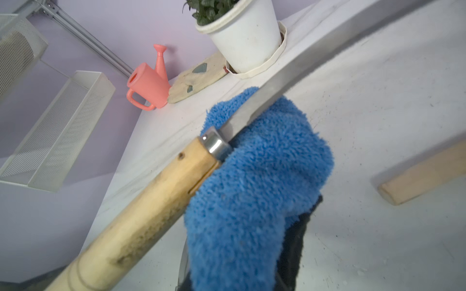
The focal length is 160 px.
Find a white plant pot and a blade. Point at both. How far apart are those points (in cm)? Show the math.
White plant pot: at (245, 35), depth ≈ 31.6 cm
Blade: at (384, 11), depth ≈ 4.9 cm
Offset in the image plane ≈ 15.7 cm
Depth offset = 31.6 - 4.9 = 26.7 cm
Distance = sqrt(offset in the image plane^2 + depth offset^2) = sqrt(15.7^2 + 26.7^2) = 31.0 cm
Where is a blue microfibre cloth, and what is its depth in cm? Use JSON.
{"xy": [250, 201], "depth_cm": 5.5}
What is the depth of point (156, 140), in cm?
52.1
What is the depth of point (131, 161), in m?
0.550
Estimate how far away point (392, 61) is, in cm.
24.0
